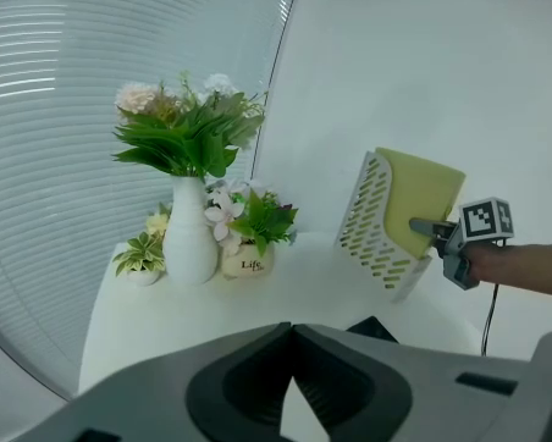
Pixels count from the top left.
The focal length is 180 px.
How far is pixel (210, 120) from pixel (326, 93), in meters? No need to be exact. Digits only.
0.85
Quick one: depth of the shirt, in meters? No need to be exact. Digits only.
Not in the image
Give a pixel on the file holder, and its distance along the optical axis in meters.
(374, 227), 0.44 m
Locate the folder and estimate the distance from the camera (meters).
(426, 191), 0.32 m
